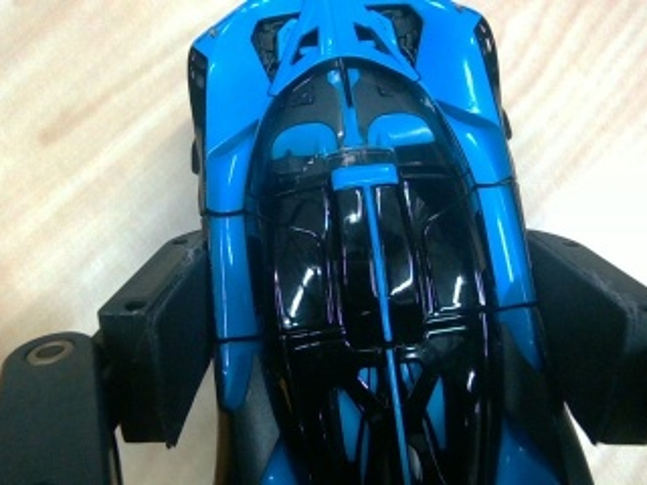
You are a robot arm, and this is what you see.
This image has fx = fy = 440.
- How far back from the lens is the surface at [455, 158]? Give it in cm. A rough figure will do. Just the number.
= 8
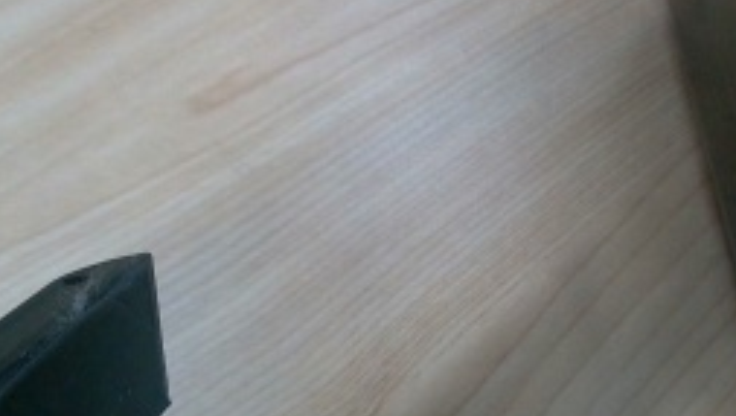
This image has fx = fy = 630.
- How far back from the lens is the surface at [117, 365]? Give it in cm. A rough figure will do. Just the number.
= 8
